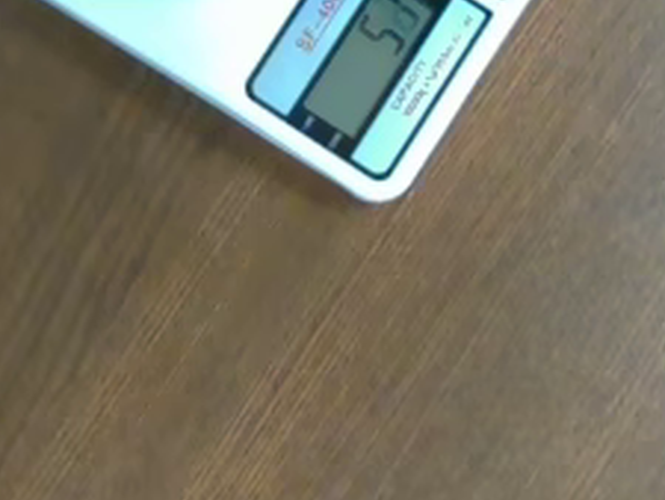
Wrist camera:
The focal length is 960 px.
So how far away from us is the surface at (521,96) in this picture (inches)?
roughly 13.3 inches
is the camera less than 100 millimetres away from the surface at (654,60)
no
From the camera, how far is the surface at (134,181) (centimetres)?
roughly 33.6 centimetres
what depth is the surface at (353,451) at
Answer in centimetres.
roughly 32.0 centimetres
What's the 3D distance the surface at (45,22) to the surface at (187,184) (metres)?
roughly 0.079 metres
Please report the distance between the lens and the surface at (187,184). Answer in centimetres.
roughly 33.6 centimetres
